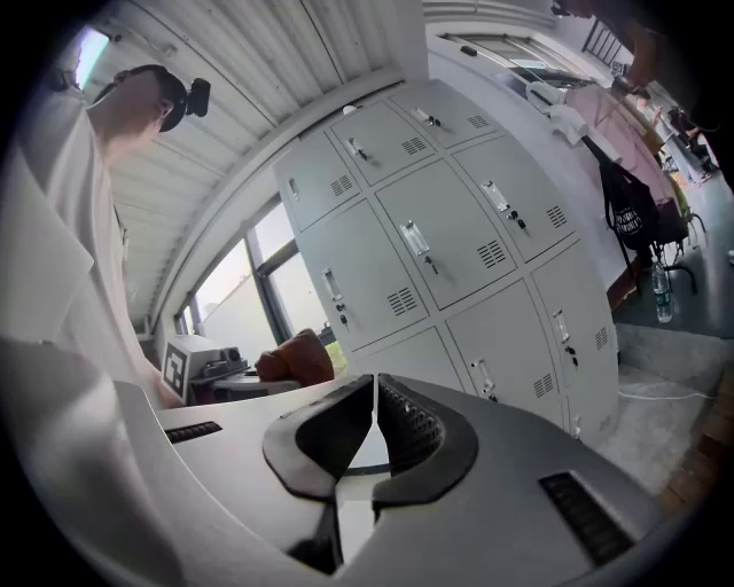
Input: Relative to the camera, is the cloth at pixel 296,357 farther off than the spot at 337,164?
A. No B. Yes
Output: A
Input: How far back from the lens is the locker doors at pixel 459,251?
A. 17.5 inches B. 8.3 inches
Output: A
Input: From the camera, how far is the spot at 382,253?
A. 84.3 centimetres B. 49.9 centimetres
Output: B
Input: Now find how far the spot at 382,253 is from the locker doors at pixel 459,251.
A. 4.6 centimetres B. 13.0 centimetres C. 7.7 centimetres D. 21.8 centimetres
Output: D
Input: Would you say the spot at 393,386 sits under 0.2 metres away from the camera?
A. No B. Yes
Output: B
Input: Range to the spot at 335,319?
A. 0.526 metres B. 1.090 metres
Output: A
